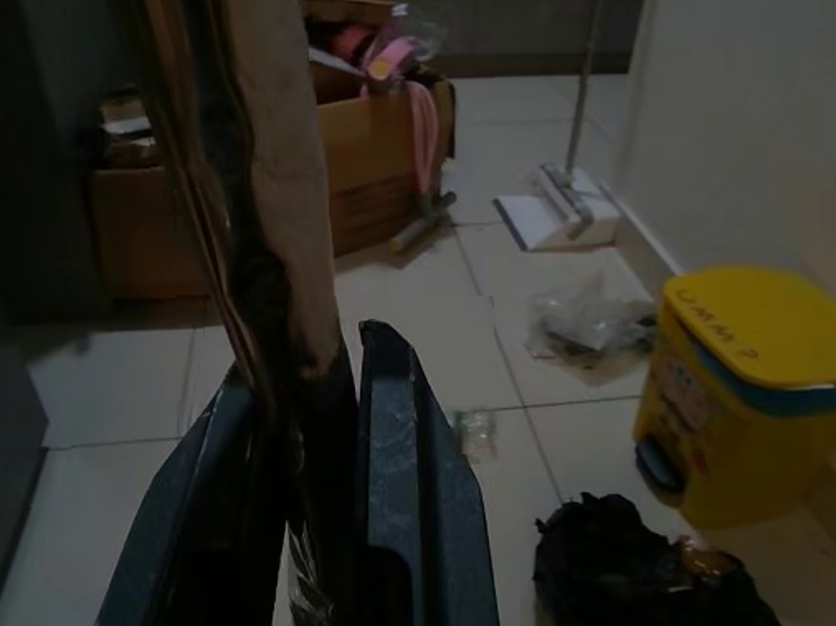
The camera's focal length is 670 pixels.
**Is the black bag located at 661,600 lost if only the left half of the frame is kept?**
Yes.

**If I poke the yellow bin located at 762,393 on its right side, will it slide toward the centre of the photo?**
Yes.

